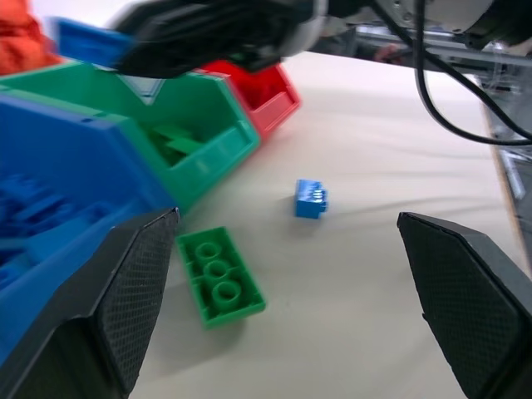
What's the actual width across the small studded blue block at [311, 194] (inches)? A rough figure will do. 1 inch
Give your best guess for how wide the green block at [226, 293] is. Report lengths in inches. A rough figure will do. 1 inch
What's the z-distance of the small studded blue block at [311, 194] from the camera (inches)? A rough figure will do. 10 inches
